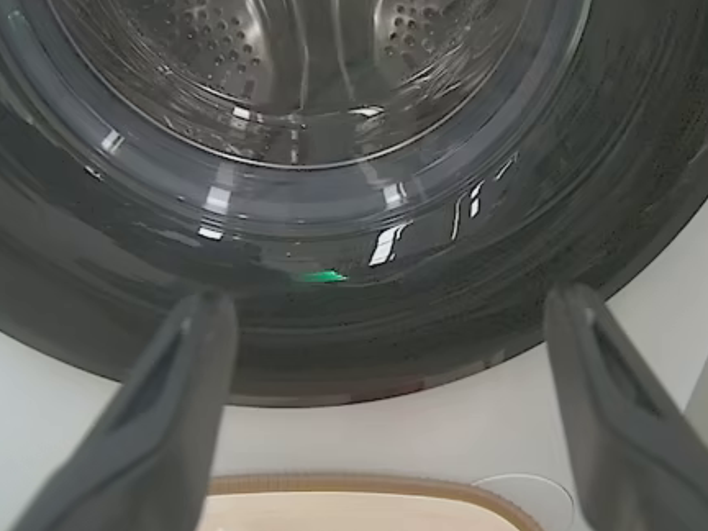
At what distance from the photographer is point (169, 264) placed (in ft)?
1.473

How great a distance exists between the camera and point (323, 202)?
47.7cm

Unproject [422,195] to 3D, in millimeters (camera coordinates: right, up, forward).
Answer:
(42, 40, 469)

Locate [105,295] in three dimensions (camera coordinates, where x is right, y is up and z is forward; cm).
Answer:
(-13.2, -1.7, 44.5)

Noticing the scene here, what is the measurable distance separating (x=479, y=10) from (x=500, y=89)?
0.147ft

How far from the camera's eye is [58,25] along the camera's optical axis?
1.388 ft

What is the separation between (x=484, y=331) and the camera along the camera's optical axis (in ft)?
1.492

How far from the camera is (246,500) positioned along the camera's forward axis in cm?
54.3

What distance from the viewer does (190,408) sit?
89 millimetres

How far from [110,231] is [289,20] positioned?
0.149m

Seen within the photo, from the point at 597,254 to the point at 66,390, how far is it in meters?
0.333

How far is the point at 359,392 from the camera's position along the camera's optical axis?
47.7cm

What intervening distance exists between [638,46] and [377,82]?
0.461ft

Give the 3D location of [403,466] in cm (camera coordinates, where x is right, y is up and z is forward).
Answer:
(3.7, -14.1, 56.3)

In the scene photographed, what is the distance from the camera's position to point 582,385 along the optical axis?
0.085 meters

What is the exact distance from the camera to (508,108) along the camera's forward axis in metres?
0.436

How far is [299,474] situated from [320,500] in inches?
0.92

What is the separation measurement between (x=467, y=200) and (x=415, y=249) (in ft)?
0.135
